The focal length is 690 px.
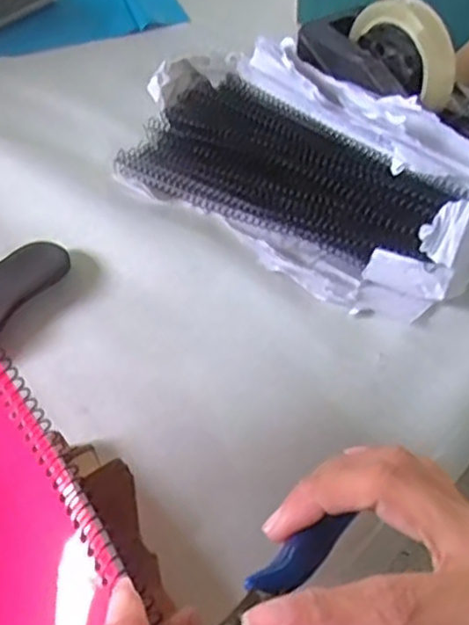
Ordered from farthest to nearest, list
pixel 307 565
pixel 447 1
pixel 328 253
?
pixel 447 1
pixel 328 253
pixel 307 565

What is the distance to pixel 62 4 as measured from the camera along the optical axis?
771mm

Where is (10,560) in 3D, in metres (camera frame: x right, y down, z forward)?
(-0.080, 0.088, 0.244)

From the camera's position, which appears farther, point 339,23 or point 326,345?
point 339,23

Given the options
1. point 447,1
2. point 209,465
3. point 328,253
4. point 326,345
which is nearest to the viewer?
point 209,465

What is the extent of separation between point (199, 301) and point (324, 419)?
12.5 centimetres

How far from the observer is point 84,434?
433 mm

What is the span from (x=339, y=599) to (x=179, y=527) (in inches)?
8.00

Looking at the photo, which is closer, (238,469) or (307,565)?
(307,565)

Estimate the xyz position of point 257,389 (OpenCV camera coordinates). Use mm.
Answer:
(15, 51, 456)

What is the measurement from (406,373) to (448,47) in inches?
9.61

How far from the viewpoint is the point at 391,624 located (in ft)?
0.654

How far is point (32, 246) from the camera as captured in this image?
51.2 centimetres

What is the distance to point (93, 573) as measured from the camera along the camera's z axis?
0.232 m

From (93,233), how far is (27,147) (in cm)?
12.6

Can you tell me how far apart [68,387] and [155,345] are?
6.5 centimetres

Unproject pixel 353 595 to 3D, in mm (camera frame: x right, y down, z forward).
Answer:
(35, 84, 204)

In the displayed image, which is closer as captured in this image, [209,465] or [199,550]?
[199,550]

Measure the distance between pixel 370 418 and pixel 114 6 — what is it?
0.560 m

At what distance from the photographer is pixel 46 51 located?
717 millimetres

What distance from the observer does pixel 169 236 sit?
539 mm

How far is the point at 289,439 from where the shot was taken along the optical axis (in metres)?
0.434

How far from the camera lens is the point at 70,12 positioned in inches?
30.01
